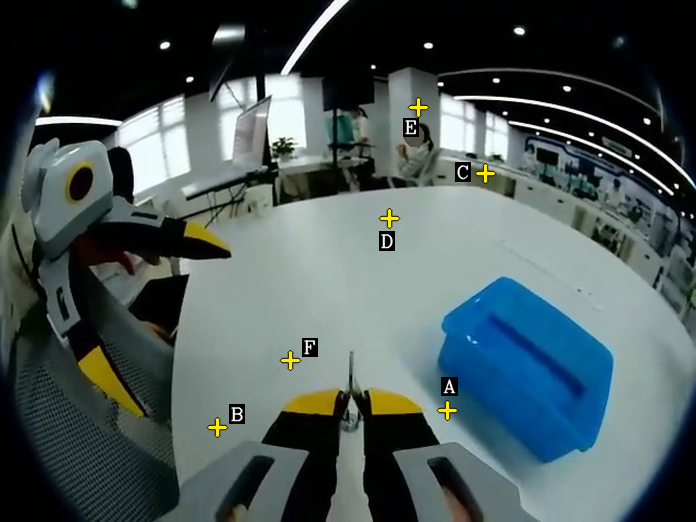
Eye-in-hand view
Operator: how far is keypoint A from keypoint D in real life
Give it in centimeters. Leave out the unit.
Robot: 42.6
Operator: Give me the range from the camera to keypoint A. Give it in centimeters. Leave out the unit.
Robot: 14.8
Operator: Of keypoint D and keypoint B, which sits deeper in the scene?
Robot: keypoint D
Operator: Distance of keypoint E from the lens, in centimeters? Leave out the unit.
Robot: 299.5
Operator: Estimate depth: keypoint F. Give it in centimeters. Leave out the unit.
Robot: 19.6
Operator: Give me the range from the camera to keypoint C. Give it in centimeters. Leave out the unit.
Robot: 259.8
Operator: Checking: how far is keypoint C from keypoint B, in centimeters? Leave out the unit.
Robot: 356.3
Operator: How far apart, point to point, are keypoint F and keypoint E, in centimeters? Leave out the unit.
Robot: 425.0
